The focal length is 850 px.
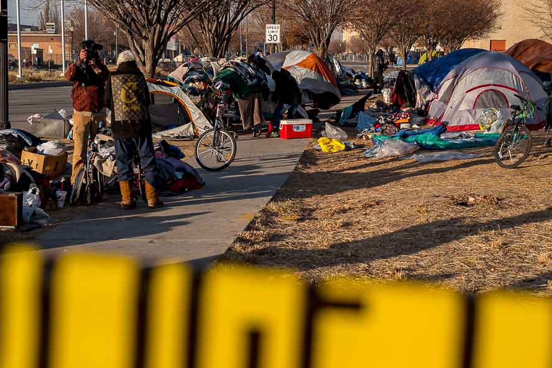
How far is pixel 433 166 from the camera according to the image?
14.5 metres

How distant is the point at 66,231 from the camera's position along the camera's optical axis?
8607 mm

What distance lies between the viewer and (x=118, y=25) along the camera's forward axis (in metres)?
21.8

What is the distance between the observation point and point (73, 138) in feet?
36.6

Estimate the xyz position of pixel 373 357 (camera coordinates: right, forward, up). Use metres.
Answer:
(0.09, 0.79, -0.16)

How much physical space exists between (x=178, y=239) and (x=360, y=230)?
1962 millimetres

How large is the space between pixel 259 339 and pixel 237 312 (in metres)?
0.03

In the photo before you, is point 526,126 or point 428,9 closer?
point 526,126

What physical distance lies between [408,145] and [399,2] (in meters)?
36.7

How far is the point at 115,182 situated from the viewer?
10.2 m

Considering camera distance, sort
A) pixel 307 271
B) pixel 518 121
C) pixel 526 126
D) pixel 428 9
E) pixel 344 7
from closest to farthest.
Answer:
pixel 307 271 < pixel 518 121 < pixel 526 126 < pixel 344 7 < pixel 428 9

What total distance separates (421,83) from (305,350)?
67.5ft

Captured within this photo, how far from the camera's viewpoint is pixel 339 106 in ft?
84.3

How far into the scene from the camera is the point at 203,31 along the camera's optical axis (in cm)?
2860

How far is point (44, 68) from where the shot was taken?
76863 millimetres

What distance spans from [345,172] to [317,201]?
2.83 meters

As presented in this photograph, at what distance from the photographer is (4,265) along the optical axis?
0.81 metres

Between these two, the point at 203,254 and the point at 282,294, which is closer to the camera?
the point at 282,294

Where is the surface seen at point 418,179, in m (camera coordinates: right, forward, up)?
(2.18, 13.03, 0.08)

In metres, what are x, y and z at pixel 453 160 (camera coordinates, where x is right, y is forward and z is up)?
(3.19, 15.29, 0.43)

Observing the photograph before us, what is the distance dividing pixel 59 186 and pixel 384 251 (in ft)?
14.1

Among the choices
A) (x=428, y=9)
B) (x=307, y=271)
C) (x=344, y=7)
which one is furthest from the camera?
(x=428, y=9)

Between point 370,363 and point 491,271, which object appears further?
point 491,271
